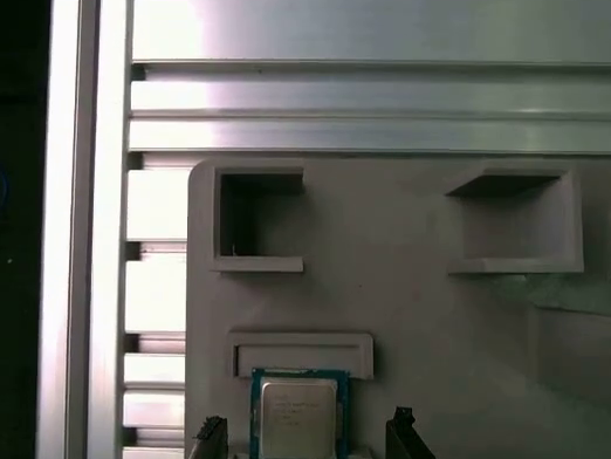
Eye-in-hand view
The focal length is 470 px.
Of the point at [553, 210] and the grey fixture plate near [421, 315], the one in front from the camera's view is the point at [553, 210].
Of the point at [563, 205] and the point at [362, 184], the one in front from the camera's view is the point at [563, 205].
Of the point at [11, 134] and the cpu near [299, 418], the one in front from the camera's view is the cpu near [299, 418].
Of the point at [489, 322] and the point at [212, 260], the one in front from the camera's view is the point at [212, 260].
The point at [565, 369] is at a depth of 17.3 cm.
